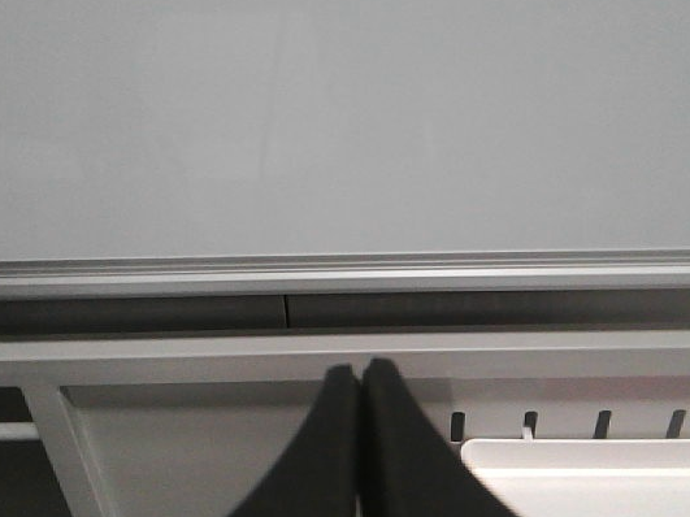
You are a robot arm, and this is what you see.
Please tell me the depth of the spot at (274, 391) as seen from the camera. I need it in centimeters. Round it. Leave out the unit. 34
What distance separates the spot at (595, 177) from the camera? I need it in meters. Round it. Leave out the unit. 0.27
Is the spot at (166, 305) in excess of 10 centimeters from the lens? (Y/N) Y
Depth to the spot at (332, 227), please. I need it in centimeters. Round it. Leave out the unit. 28
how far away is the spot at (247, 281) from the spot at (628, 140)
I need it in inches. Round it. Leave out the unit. 7
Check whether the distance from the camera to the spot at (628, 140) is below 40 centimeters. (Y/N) Y
